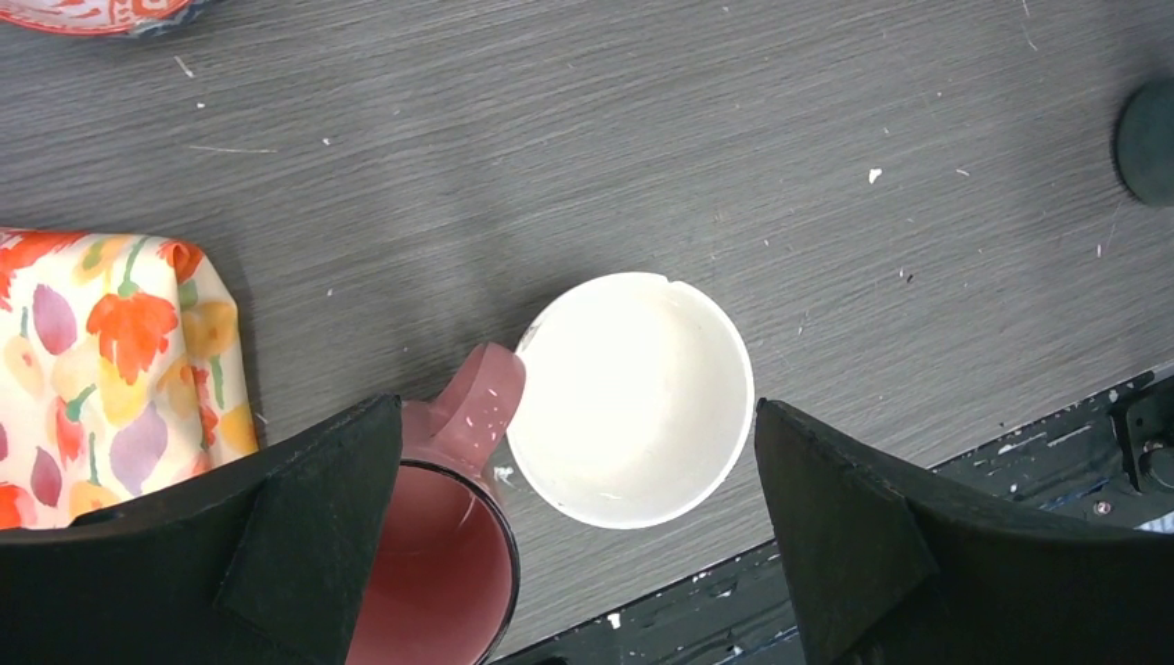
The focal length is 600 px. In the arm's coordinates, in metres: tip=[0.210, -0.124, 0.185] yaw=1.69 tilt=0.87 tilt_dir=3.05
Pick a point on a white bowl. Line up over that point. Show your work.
White bowl: at (629, 428)
Where the gripper would land: (533, 380)
Gap right in the image ≈ 0.064 m
Gap up in the image ≈ -0.036 m
Image right, in the arm's axes = (cos(yaw), sin(yaw)) = (cos(1.69), sin(1.69)) = (-0.119, 0.993)
Image up, in the arm's axes = (-sin(yaw), cos(yaw)) = (-0.993, -0.119)
Move = gap right × image right + gap up × image up = 0.064 × (-0.119, 0.993) + (-0.036) × (-0.993, -0.119) = (0.028, 0.068) m
Goal = tip + move = (0.210, -0.124) + (0.028, 0.068) = (0.238, -0.056) m
Length of the move = √(0.028² + 0.068²) = 0.074 m
Lined up before moving (within 0.02 m)? 0.074 ≥ 0.02, so no
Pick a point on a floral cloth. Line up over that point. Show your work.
Floral cloth: at (123, 401)
Where the gripper would land: (533, 380)
Gap right in the image ≈ -0.153 m
Gap up in the image ≈ -0.010 m
Image right, in the arm's axes = (cos(yaw), sin(yaw)) = (cos(1.69), sin(1.69)) = (-0.119, 0.993)
Image up, in the arm's axes = (-sin(yaw), cos(yaw)) = (-0.993, -0.119)
Move = gap right × image right + gap up × image up = -0.153 × (-0.119, 0.993) + (-0.010) × (-0.993, -0.119) = (0.028, -0.151) m
Goal = tip + move = (0.210, -0.124) + (0.028, -0.151) = (0.238, -0.275) m
Length of the move = √(0.028² + (-0.151)²) = 0.154 m
Lined up before moving (within 0.02 m)? 0.154 ≥ 0.02, so no
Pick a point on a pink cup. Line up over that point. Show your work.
Pink cup: at (442, 588)
Where the gripper would land: (533, 380)
Gap right in the image ≈ -0.033 m
Gap up in the image ≈ -0.091 m
Image right, in the arm's axes = (cos(yaw), sin(yaw)) = (cos(1.69), sin(1.69)) = (-0.119, 0.993)
Image up, in the arm's axes = (-sin(yaw), cos(yaw)) = (-0.993, -0.119)
Move = gap right × image right + gap up × image up = -0.033 × (-0.119, 0.993) + (-0.091) × (-0.993, -0.119) = (0.094, -0.022) m
Goal = tip + move = (0.210, -0.124) + (0.094, -0.022) = (0.304, -0.146) m
Length of the move = √(0.094² + (-0.022)²) = 0.097 m
Lined up before moving (within 0.02 m)? 0.097 ≥ 0.02, so no
